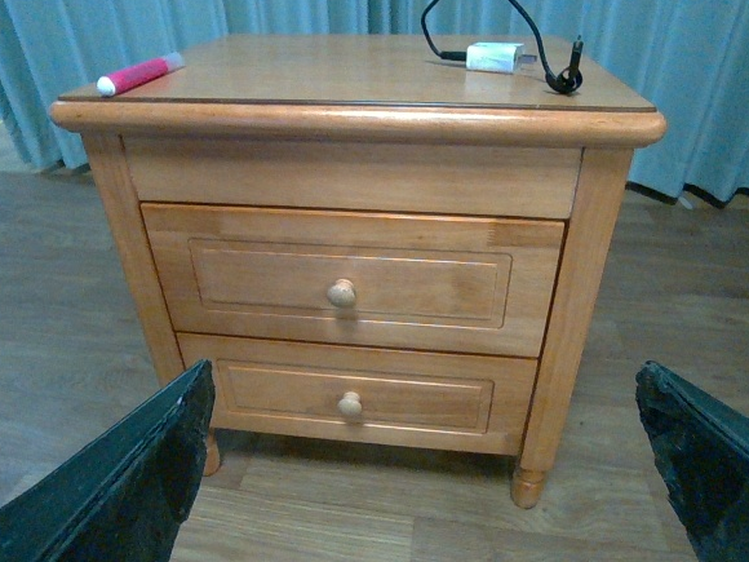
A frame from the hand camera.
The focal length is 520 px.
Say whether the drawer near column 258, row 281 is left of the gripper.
Yes.

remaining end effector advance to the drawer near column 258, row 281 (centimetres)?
34.6

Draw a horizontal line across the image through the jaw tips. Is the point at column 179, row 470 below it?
Yes.

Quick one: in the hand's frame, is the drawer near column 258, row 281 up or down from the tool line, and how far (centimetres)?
20.0 down

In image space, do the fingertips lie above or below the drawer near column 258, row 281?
Below.

